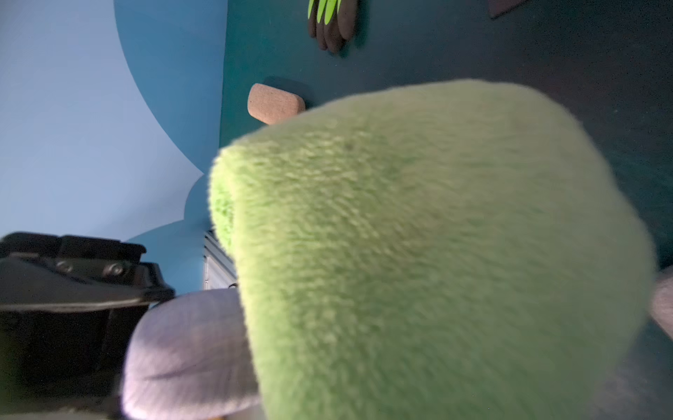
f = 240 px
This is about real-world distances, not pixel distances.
distance point 420,28 and point 88,40
Just about 25.5in.

Which is further into the scene, point 420,28 or point 552,73?
Point 420,28 sits farther back.

What distance separates point 63,63 from the camera?
About 18.2in from the camera.

State how much farther from the camera point 88,40 is than point 567,93.
Roughly 10.9in farther from the camera.

camera to point 229,98 distance pls
It's 24.1in away.

What is the distance between the camera and point 144,36?
21.1in or so.

